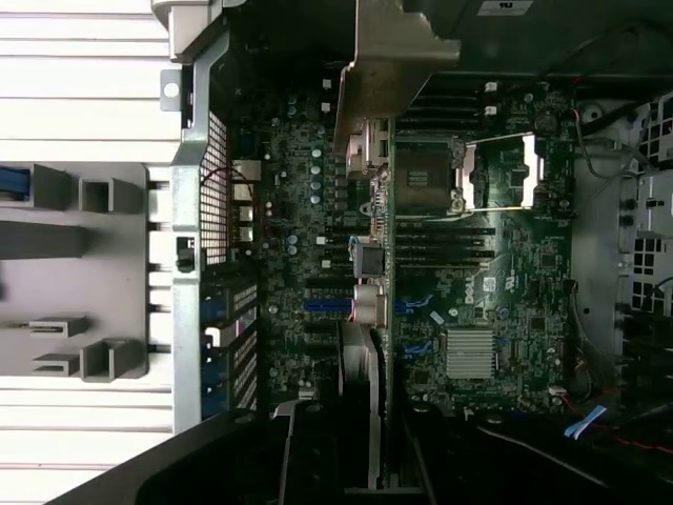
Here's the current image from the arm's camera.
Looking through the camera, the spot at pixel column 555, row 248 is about 14.9 in away.
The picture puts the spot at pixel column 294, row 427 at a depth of 3.8 in.
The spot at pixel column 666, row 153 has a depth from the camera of 13.7 in.
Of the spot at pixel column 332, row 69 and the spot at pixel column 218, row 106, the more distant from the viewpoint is the spot at pixel column 332, row 69.
